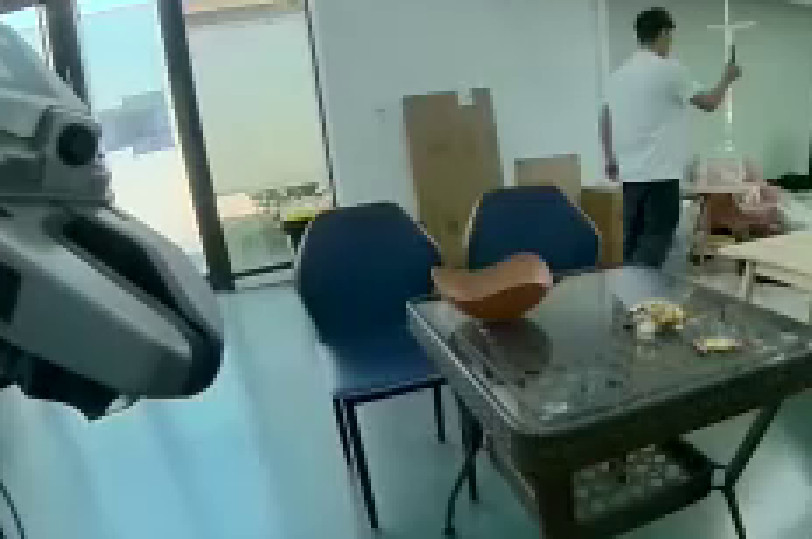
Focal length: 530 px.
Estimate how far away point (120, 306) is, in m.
0.156
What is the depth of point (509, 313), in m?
0.990
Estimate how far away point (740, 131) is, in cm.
488.3
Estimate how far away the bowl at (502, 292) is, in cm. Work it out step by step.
Real size ≈ 19.3 cm
Edges: (446, 298), (549, 281)
Size in pixels = √((549 − 446)² + (298 − 281)²) = 104 px
Depth = focal length × real size ÷ size in pixels = 530 × 19.3 ÷ 104 = 98.4 cm
